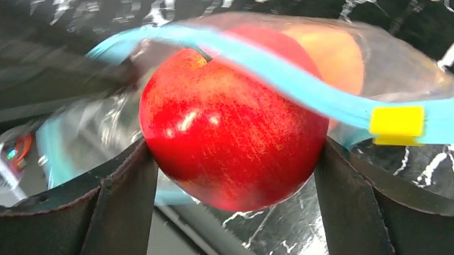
Can you estimate how long the red apple near (239, 146) is?
Answer: 7.2 centimeters
How much is the width of the red apple near (239, 146)?
Answer: 5.1 centimeters
Depth estimate for the red apple near (239, 146), please.
Answer: 10.7 centimeters
